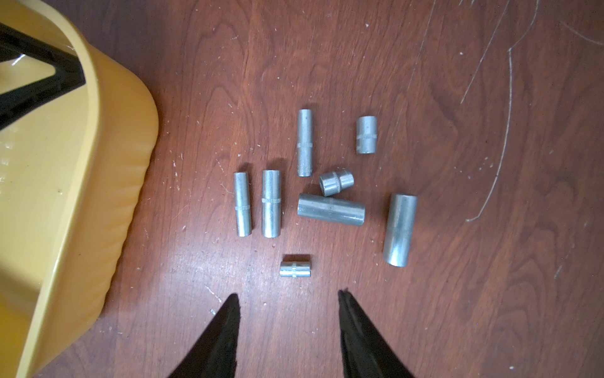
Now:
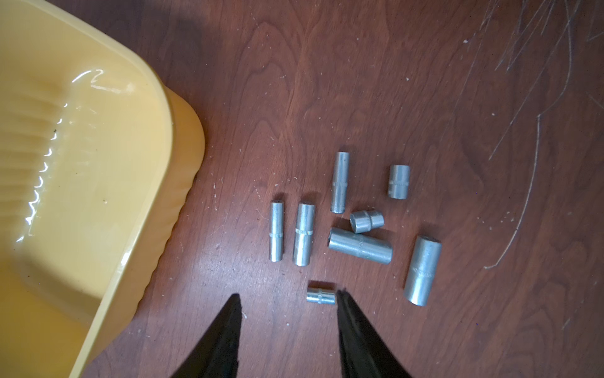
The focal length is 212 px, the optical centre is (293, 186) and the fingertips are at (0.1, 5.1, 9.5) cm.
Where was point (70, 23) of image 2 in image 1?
out of view
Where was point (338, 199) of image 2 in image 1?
[304, 161]
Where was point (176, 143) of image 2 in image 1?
[109, 107]
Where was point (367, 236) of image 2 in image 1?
[339, 199]
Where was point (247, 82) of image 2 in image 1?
[198, 47]
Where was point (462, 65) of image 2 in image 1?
[424, 4]
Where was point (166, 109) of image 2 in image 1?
[88, 63]
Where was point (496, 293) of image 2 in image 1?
[481, 247]
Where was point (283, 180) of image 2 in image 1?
[246, 149]
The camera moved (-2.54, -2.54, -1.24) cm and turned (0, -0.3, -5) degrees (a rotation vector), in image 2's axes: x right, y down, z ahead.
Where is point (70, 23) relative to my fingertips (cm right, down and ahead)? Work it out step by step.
Same point in image 1: out of view, so can't triangulate
Estimated depth ≈ 12.9 cm
Right of the camera ≈ -13.6 cm
Down from the camera ≈ -9.3 cm
From the fingertips = (right, down, depth) - fingertips = (-13.6, -9.3, 12.9) - (0.1, 5.1, 9.5) = (-13.7, -14.4, 3.4) cm
Between the fingers? no
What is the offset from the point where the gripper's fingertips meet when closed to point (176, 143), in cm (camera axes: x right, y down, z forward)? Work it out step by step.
Same point in image 1: (109, 107)
Lens distortion: small
Without the rotation = (109, 107) rotated by (0, 0.3, 5) degrees = (118, 92)
Disparity in x = 118 - 176 = -58 px
Pixels from centre = 118 - 293 = -175 px
Depth = (focal length · move right - pixels from centre · move ahead) / disparity = (212 · (-2.54) - (-175) · (-1.24)) / (-58) = (-538.48 - 217) / (-58) = -755.48 / (-58) = 13.0 cm
Right of the camera ≈ -7.2 cm
Down from the camera ≈ -2.4 cm
From the fingertips = (right, down, depth) - fingertips = (-7.2, -2.4, 13.0) - (0.1, 5.1, 9.5) = (-7.3, -7.5, 3.5) cm
Between the fingers? no
